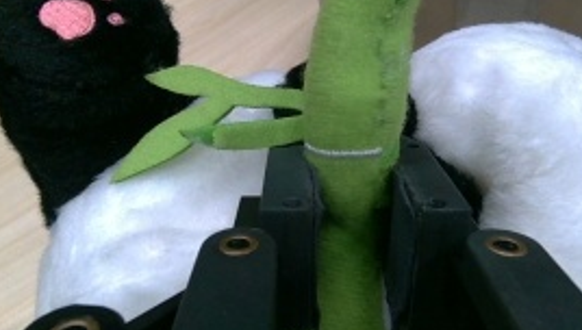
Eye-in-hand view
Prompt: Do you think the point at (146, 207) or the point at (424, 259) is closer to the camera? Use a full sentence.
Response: Of the point at (146, 207) and the point at (424, 259), the lower depth value goes to the point at (424, 259).

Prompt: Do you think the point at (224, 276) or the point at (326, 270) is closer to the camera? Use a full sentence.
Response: Of the point at (224, 276) and the point at (326, 270), the lower depth value goes to the point at (224, 276).

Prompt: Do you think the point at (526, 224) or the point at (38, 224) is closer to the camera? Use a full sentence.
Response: Of the point at (526, 224) and the point at (38, 224), the lower depth value goes to the point at (526, 224).

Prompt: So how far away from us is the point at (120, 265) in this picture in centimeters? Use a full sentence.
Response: The camera sees the point at (120, 265) at a depth of 9.0 centimeters.

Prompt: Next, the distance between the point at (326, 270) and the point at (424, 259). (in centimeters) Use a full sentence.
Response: The Euclidean distance from the point at (326, 270) to the point at (424, 259) measures 2.3 centimeters.

